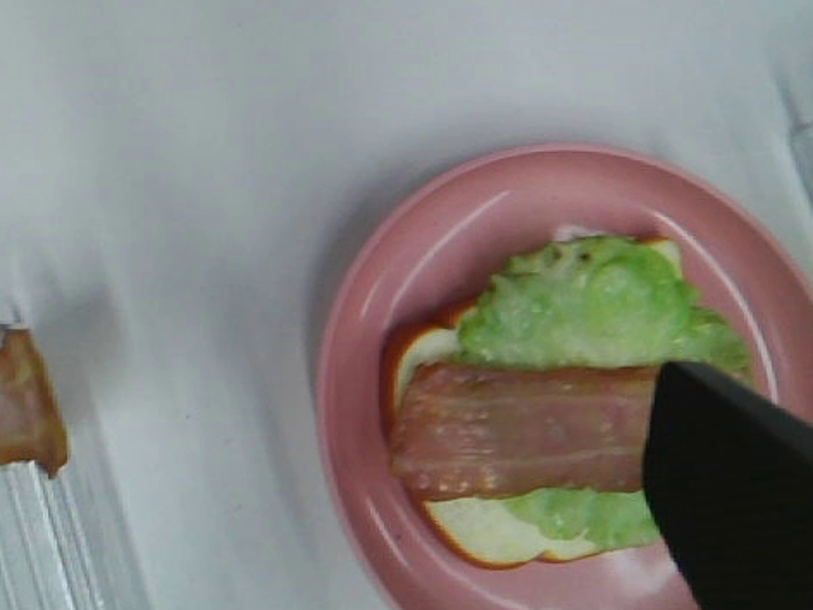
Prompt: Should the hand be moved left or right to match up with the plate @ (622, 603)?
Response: Right.

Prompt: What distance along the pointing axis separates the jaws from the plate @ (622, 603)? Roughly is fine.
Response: 15 cm.

